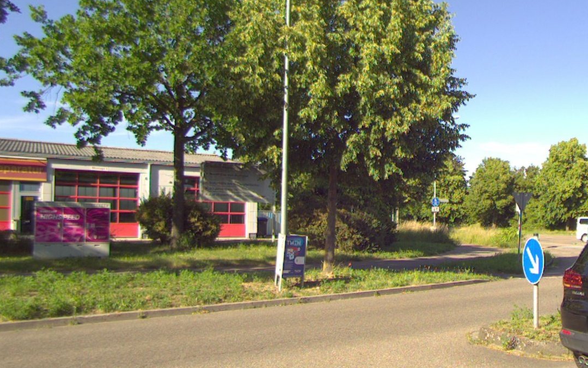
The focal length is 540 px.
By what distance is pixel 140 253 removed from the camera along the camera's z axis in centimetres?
1809

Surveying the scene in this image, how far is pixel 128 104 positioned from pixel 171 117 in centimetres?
224

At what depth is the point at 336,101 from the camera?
508 inches

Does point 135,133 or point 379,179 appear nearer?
point 379,179

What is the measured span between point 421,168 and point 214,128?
34.6ft

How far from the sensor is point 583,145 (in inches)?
2632

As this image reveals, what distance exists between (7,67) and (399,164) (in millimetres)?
12678

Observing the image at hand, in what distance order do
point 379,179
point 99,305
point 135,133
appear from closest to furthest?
point 99,305, point 379,179, point 135,133

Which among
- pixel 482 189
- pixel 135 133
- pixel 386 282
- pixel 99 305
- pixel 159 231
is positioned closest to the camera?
pixel 99 305

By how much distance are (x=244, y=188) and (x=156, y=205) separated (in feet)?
14.2

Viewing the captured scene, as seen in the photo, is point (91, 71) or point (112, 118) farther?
point (112, 118)

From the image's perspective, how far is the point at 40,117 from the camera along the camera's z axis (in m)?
17.7

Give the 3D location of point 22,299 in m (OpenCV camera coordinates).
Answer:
(-4.31, 1.80, 9.41)

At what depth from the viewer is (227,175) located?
23392 millimetres

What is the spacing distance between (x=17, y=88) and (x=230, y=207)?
19968mm

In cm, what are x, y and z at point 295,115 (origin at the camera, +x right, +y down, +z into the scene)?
(8, -151, 1268)

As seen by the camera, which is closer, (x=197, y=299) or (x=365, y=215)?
(x=197, y=299)

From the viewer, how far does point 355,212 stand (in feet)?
72.5

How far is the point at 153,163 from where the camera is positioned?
31.3 metres

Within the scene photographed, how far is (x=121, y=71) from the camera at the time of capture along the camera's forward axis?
17912mm

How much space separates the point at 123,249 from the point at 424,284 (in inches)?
399

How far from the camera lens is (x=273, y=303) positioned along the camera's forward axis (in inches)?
413

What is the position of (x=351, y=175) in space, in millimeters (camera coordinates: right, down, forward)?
(1660, -228, 15321)
